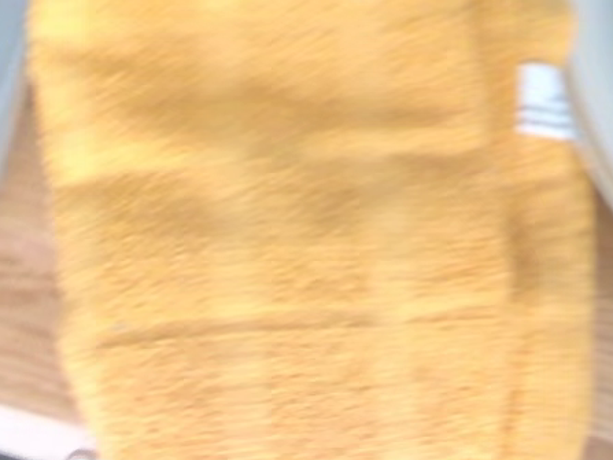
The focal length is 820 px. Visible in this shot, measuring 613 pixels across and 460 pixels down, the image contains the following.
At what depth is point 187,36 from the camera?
27.1cm

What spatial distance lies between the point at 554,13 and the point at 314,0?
88 millimetres

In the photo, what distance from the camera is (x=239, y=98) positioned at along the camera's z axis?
268mm

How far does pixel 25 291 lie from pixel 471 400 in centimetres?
14.9

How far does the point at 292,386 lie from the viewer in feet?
0.83

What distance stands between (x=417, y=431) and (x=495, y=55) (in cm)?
13.3

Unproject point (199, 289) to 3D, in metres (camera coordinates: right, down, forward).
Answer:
(-0.033, 0.018, 0.249)

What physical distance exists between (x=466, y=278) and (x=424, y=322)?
0.02 meters

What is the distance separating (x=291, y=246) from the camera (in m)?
0.26

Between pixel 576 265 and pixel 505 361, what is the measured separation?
0.05 m

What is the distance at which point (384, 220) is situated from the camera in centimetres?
26.4

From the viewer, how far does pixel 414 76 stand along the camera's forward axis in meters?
0.28

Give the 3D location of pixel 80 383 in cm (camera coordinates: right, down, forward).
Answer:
(-6.7, 4.5, 24.0)

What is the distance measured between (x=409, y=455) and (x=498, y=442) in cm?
3.2

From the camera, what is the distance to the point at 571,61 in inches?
11.84

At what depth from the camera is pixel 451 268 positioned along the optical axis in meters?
0.27

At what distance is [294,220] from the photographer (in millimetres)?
258

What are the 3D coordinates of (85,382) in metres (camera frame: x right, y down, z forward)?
(-0.065, 0.045, 0.240)
